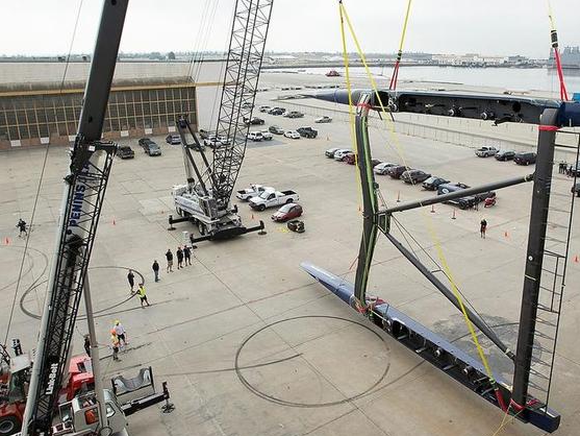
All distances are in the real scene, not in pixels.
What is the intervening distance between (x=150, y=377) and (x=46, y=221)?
24.2 m

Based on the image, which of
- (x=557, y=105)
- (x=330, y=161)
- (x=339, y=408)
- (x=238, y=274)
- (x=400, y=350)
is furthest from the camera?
(x=330, y=161)

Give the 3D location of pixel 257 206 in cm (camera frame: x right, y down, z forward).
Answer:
(-242, -102, 3886)

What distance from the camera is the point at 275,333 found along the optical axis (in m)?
21.6

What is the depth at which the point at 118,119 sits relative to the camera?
219 ft

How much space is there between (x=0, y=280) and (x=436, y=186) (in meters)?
32.6

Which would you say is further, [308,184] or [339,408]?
[308,184]

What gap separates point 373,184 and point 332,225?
14962 mm

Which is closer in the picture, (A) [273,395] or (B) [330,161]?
(A) [273,395]

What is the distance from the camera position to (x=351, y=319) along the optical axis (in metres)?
22.5

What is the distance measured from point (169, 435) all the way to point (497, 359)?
1269 centimetres

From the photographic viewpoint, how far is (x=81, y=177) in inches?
509

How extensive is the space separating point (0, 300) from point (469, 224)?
94.1 feet

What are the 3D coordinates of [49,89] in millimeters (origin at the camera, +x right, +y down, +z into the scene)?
(-29784, -16241, 62626)

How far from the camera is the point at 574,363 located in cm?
1868

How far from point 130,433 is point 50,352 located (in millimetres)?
4347

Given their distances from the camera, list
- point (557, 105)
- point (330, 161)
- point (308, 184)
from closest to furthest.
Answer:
1. point (557, 105)
2. point (308, 184)
3. point (330, 161)

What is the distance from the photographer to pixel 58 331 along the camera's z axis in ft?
46.8

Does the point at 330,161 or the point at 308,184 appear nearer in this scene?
the point at 308,184

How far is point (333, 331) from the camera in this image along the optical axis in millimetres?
21577

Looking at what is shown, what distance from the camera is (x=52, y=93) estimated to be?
205 ft

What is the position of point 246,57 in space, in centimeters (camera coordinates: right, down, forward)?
(-303, -1150, 3447)

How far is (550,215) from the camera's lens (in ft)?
110
